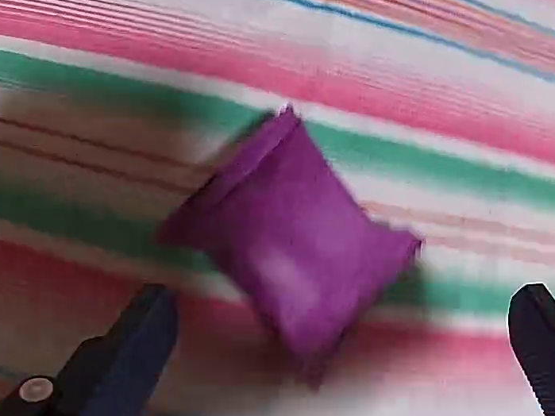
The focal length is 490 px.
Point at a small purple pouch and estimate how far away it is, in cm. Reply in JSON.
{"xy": [276, 222], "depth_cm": 12.2}
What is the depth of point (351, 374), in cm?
14.0
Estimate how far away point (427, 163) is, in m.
0.171
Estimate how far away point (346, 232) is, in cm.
12.6
